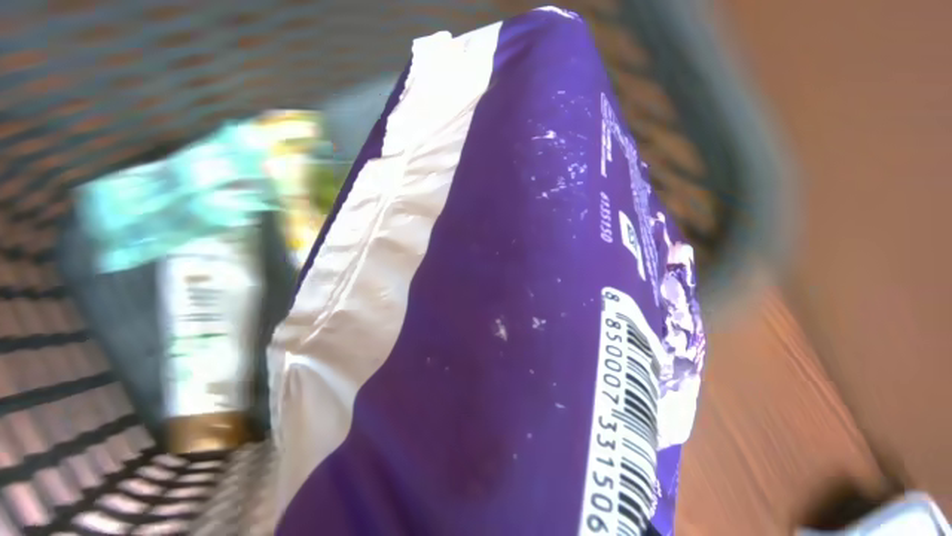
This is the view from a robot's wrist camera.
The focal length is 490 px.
Input: Can you estimate how wide the teal wipes pack actually is?
A: 3.9 cm
B: 6.4 cm
Output: B
Input: Measure how far the basket at x=130, y=73 and the purple packet at x=527, y=298 are from each other.
A: 36.7 cm
B: 21.6 cm
Output: A
Input: What is the true length of the teal wipes pack, not its size in pixels?
A: 13.8 cm
B: 52.3 cm
C: 7.1 cm
D: 26.9 cm
Output: A
Input: What's the depth to the teal wipes pack?
A: 18.0 cm
B: 36.9 cm
Output: B
